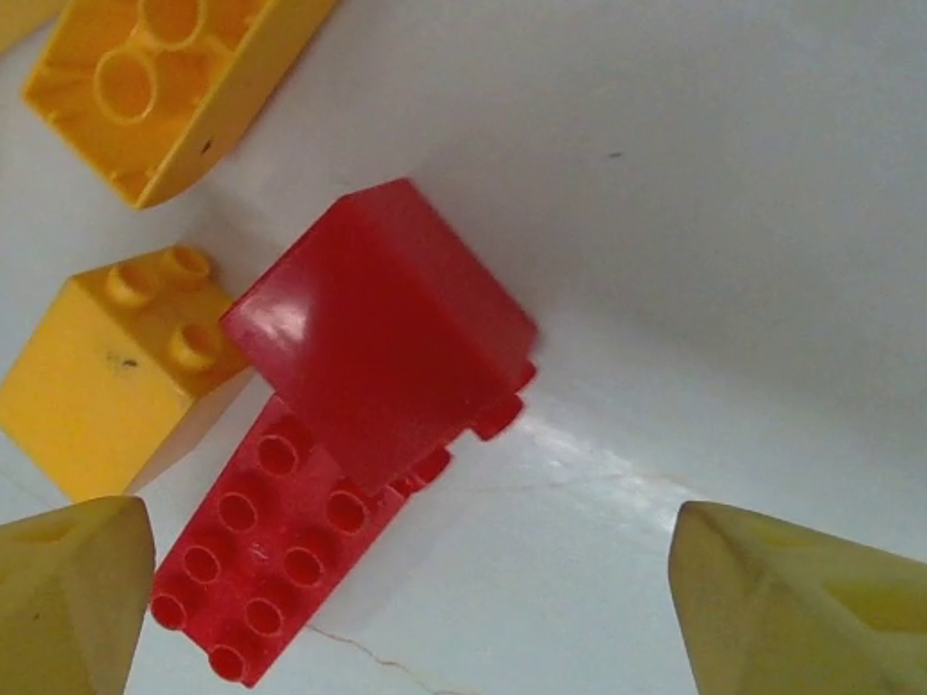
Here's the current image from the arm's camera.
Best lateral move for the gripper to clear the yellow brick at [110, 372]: right.
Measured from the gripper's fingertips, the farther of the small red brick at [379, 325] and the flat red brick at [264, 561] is the flat red brick.
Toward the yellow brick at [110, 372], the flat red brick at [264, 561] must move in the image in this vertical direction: up.
